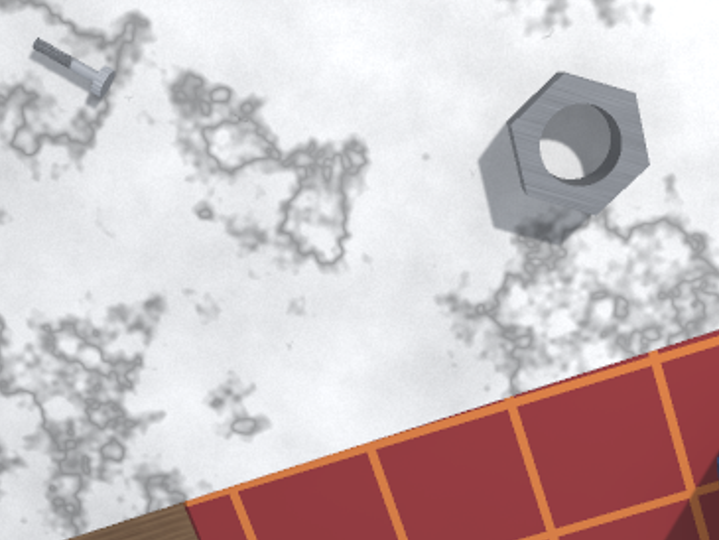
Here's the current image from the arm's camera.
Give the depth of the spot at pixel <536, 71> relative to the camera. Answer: It's 33.8 cm away.
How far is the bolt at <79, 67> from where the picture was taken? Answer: I'd say 34.0 cm.
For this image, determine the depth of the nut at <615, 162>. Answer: That's 32.3 cm.
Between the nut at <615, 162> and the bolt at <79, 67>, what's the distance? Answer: ~16.9 cm
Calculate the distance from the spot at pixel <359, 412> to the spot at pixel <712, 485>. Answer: Roughly 12.7 cm.
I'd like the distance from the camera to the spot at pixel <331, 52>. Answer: About 34.1 cm from the camera.
